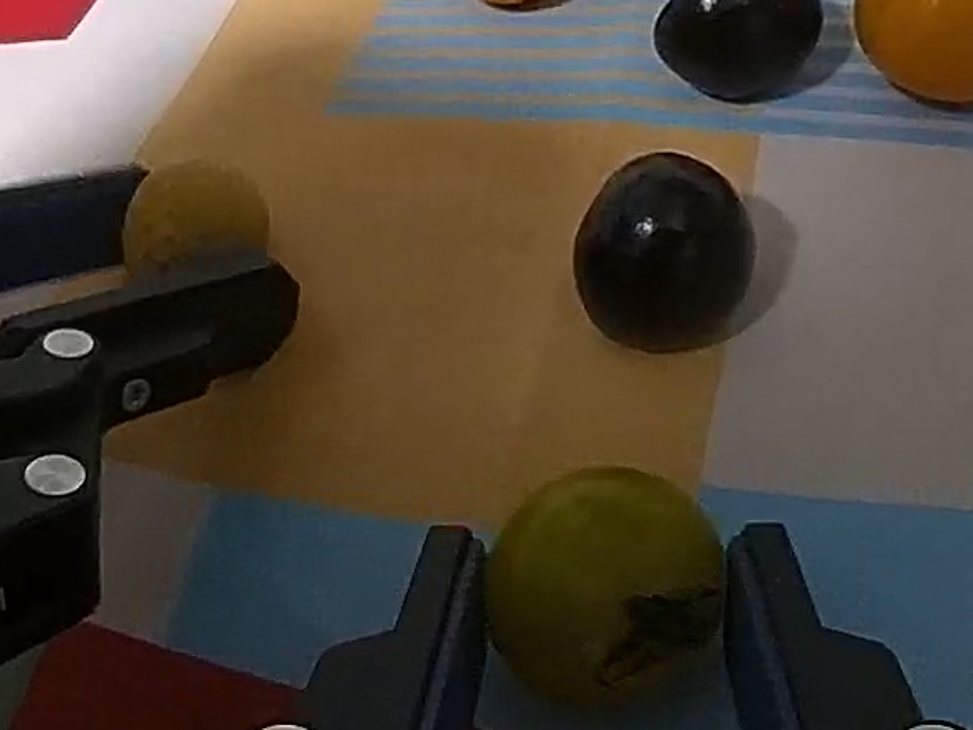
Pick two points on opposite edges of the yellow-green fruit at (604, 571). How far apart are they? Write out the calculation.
Real span: about 2.7 cm
Edge pixels: (604, 469), (604, 707)
Span in pixels = 707 - 469 = 238 px
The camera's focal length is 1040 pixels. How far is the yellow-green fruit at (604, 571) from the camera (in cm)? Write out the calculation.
Depth = focal length * real span / span in pixels = 1040 * 2.7 / 238 = 11.8 cm
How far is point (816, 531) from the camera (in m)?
0.134
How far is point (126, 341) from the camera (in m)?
0.135
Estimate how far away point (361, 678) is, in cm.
8.6
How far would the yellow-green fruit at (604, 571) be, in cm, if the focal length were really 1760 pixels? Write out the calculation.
Depth = focal length * real span / span in pixels = 1760 * 2.7 / 238 = 20.0 cm
